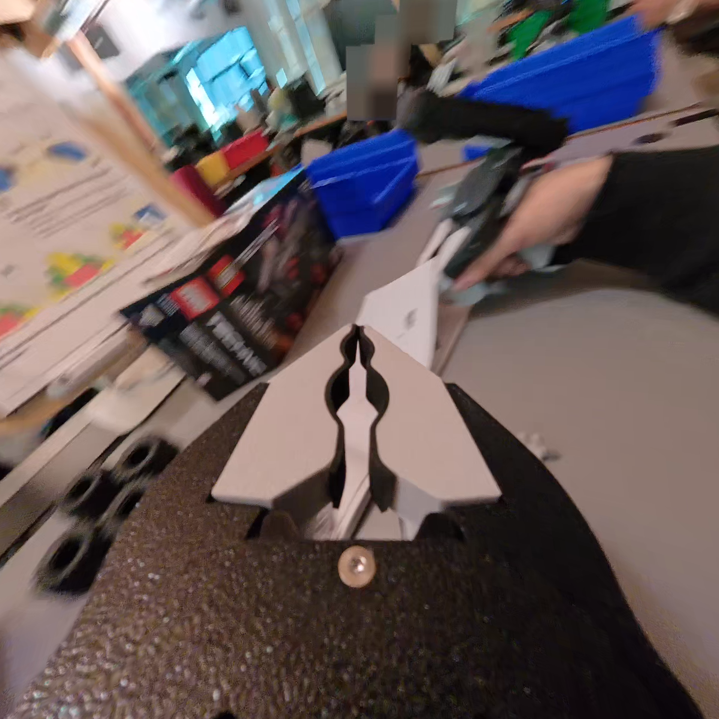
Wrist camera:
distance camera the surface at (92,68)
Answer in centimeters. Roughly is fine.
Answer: around 453 cm
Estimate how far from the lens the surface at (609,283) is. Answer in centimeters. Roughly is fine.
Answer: around 27 cm
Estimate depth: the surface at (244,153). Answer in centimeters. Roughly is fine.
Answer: around 190 cm
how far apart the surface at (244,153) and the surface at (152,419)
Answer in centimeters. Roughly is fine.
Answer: around 210 cm
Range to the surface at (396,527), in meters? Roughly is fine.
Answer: around 0.20 m
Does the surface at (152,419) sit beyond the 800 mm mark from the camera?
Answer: no
